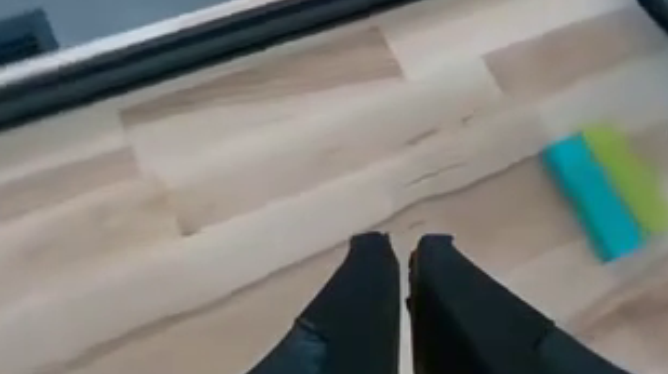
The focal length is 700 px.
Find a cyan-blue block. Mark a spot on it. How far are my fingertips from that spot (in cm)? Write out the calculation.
Where the fingertips would meet: pixel (406, 265), depth ≈ 11.0 cm
Cyan-blue block: pixel (610, 225), depth ≈ 40.4 cm
Ahead = object depth - fingertip depth = 40.4 - 11.0 = 29.4 cm
Right of the fingertips ≈ 14.6 cm
Down from the fingertips ≈ 2.9 cm
Distance = sqrt(ahead^2 + right^2 + down^2) = sqrt(29.4^2 + 14.6^2 + 2.9^2) = 33.0 cm
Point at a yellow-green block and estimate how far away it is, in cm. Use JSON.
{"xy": [634, 182], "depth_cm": 41.9}
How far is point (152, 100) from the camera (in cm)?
41.7
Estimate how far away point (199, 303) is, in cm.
37.0
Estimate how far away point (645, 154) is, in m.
0.445
